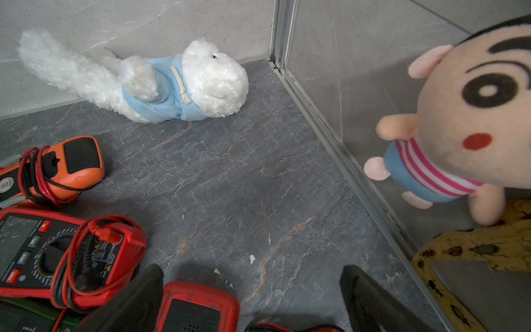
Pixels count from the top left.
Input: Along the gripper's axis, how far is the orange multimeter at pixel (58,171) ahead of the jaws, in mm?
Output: About 155 millimetres, forward only.
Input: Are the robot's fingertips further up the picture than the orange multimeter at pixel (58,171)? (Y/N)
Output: N.
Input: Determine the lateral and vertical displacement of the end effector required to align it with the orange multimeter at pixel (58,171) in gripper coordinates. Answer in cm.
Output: It's 26.6 centimetres left and 2.8 centimetres down in the gripper's frame.
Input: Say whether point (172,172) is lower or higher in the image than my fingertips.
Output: Point (172,172) is higher in the image.
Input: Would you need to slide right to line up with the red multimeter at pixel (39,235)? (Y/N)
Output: N
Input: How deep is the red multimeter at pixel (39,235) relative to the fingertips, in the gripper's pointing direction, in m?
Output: The red multimeter at pixel (39,235): 0.086 metres.
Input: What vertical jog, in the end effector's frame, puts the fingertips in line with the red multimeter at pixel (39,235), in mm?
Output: The up/down offset of the red multimeter at pixel (39,235) from the tool axis, in the gripper frame, is 67 millimetres down.
